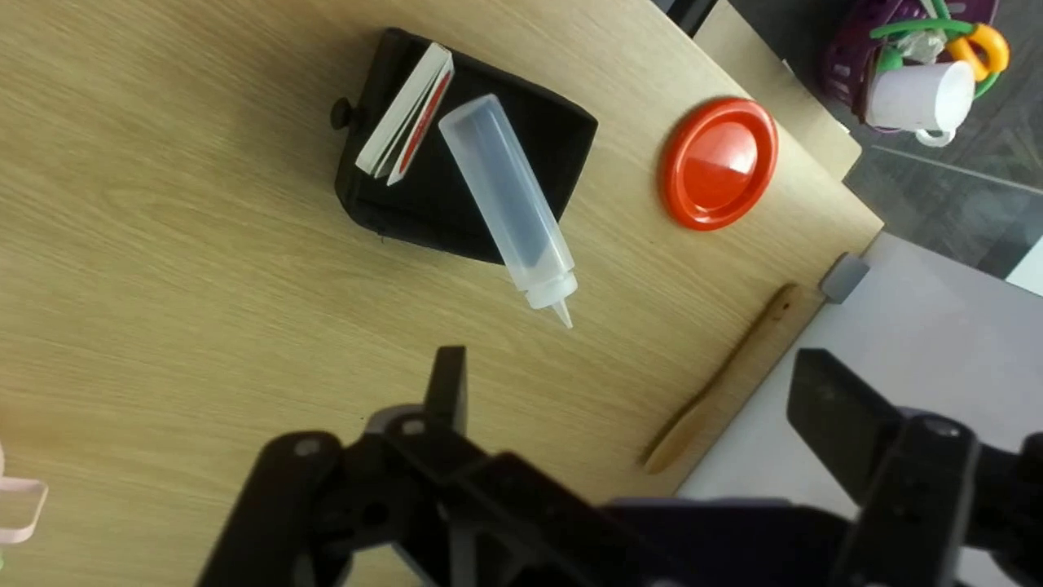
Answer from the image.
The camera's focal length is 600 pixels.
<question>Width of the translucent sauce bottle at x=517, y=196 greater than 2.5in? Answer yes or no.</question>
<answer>no</answer>
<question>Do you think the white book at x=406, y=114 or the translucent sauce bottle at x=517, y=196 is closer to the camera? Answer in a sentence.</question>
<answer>Between the white book at x=406, y=114 and the translucent sauce bottle at x=517, y=196, the one more in the foreground is the white book.</answer>
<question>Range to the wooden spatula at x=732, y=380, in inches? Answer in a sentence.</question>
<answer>Measured from the camera, the wooden spatula at x=732, y=380 is 29.8in away.</answer>
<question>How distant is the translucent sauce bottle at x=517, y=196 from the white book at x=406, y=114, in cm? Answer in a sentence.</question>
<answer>The white book at x=406, y=114 and the translucent sauce bottle at x=517, y=196 are 10.7cm apart.</answer>
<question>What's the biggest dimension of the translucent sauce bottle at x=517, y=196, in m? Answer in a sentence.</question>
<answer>From one end to the other, the translucent sauce bottle at x=517, y=196 is roughly 0.194m.</answer>
